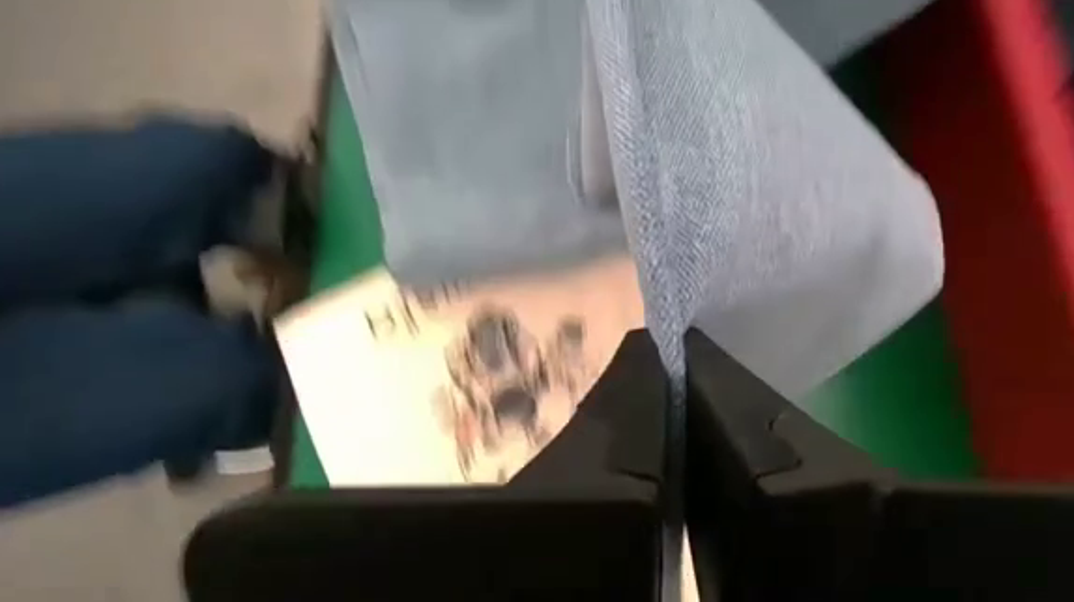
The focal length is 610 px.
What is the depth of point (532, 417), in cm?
45.0
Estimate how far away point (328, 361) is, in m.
0.48
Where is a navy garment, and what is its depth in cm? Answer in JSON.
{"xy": [139, 380], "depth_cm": 57.9}
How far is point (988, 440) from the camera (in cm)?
40.4
